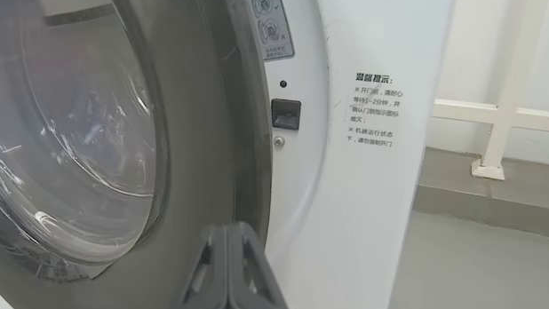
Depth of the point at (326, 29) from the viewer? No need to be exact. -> 11 inches
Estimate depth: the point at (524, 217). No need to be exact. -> 43 inches
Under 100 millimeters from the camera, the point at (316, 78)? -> no
